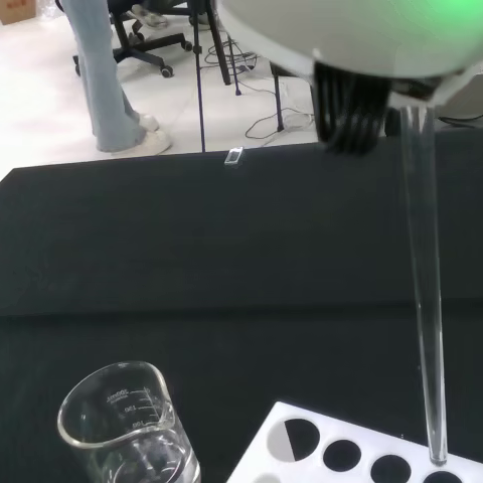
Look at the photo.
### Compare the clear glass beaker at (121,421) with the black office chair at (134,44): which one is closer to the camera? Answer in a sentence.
It looks like the clear glass beaker is nearer.

